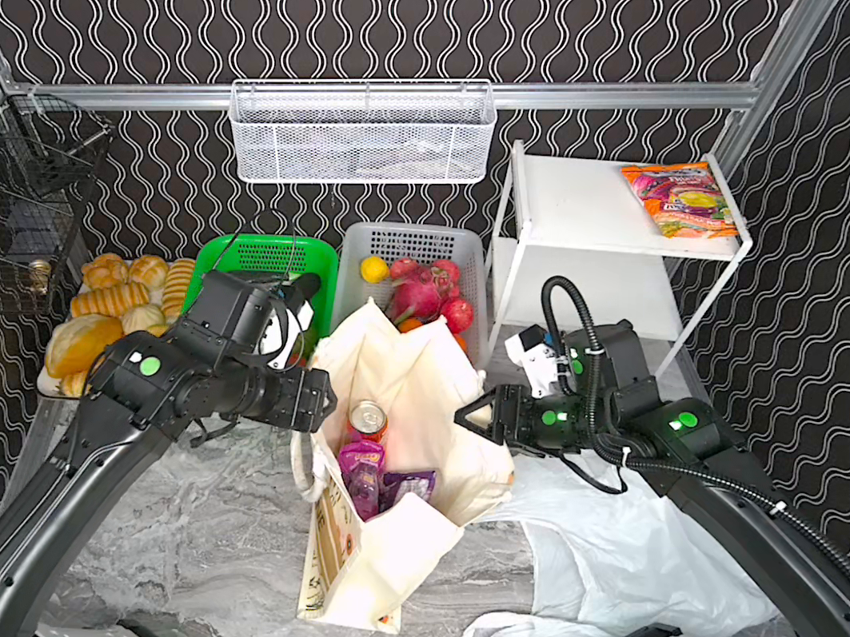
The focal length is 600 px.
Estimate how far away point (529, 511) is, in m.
0.884
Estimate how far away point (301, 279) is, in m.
1.175
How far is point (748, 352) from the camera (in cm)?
97.9
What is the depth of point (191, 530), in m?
0.901
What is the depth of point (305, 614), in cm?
81.6
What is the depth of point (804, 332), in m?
0.858
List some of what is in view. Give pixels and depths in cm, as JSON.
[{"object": "yellow lemon", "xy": [373, 268], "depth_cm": 117.6}, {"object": "orange candy bag", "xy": [682, 201], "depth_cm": 81.1}]
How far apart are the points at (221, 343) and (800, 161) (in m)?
0.909
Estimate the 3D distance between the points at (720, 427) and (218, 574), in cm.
66.2
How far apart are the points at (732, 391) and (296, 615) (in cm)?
81.9
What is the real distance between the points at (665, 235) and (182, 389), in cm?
66.7
